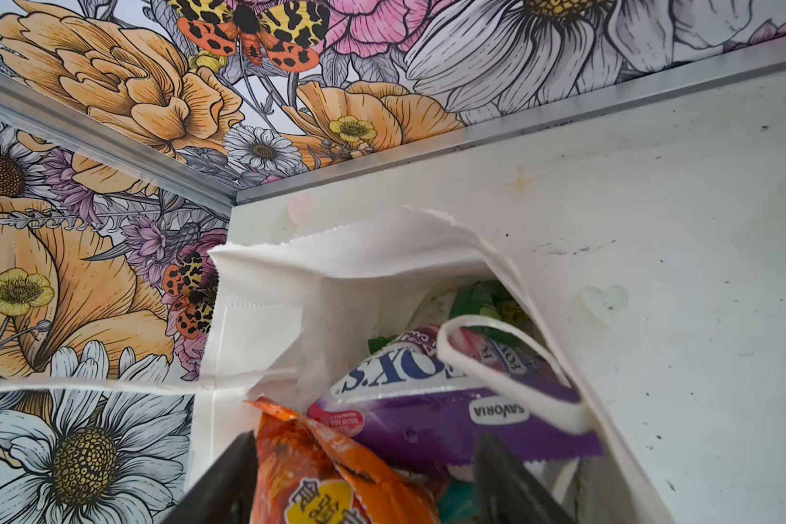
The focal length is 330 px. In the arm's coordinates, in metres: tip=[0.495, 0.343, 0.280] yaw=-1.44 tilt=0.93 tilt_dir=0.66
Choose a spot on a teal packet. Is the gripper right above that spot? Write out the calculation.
Teal packet: at (458, 506)
Where the gripper would land: (438, 424)
Error right in the picture ≈ -0.007 m (measured in the arm's xy plane; from this camera angle, the point appears right of the landing spot)
Error up in the picture ≈ -0.040 m
Picture right, in the arm's axes = (cos(yaw), sin(yaw)) = (cos(-1.44), sin(-1.44)) = (0.130, -0.991)
Picture up, in the arm's axes = (-sin(yaw), cos(yaw)) = (0.991, 0.130)
Move = error right × picture right + error up × picture up = -0.007 × (0.130, -0.991) + (-0.040) × (0.991, 0.130) = (-0.041, 0.002) m
Goal = tip + move = (0.495, 0.343) + (-0.041, 0.002) = (0.454, 0.345) m
Distance to move = √((-0.041)² + 0.002²) = 0.041 m
Lined up (within 0.02 m)? 0.041 ≥ 0.02, so no
